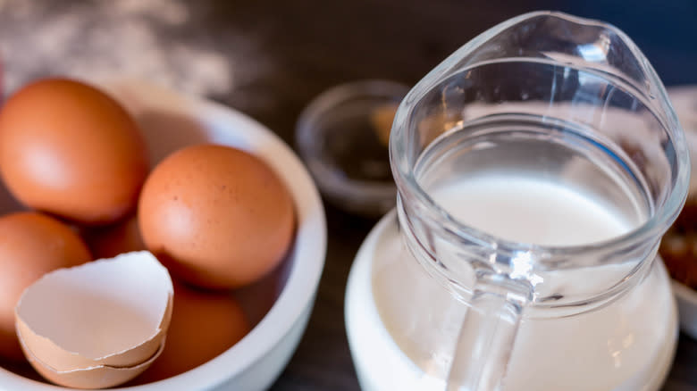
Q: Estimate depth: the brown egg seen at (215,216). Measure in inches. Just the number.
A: 11.9
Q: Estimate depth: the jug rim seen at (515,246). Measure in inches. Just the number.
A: 9.7
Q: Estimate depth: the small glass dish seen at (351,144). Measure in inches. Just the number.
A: 16.4
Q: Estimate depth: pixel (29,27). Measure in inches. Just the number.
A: 17.3
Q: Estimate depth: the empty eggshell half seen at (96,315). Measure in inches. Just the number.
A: 12.0
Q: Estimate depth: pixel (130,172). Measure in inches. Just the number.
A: 12.8
